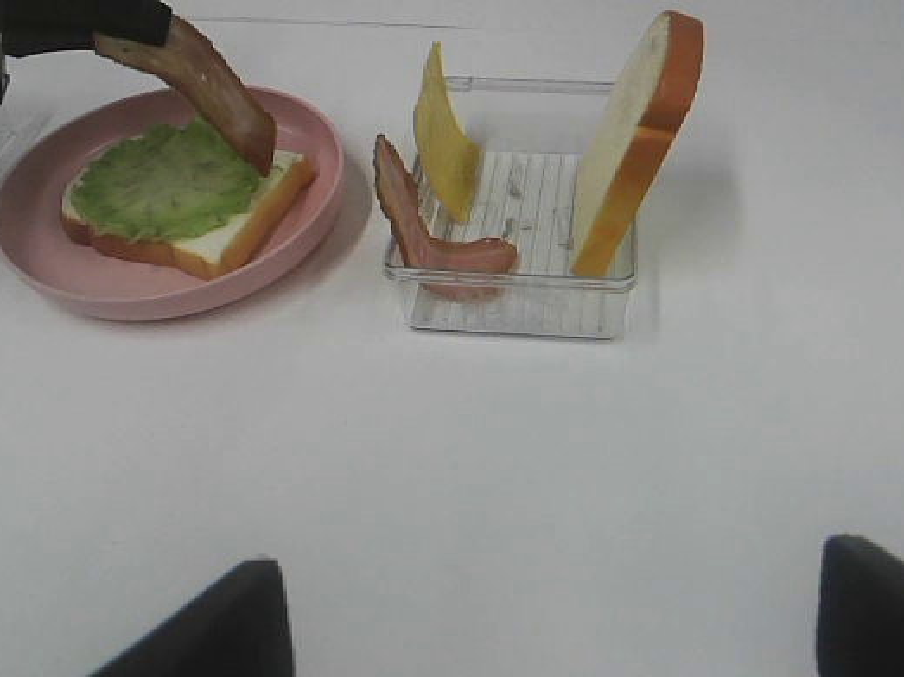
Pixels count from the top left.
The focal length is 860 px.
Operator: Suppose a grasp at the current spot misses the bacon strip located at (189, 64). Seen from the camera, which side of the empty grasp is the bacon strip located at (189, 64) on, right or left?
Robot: left
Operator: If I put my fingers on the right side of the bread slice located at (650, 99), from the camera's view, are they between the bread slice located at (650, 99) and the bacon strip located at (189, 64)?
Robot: no
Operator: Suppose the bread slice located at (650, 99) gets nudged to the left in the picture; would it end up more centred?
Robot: yes
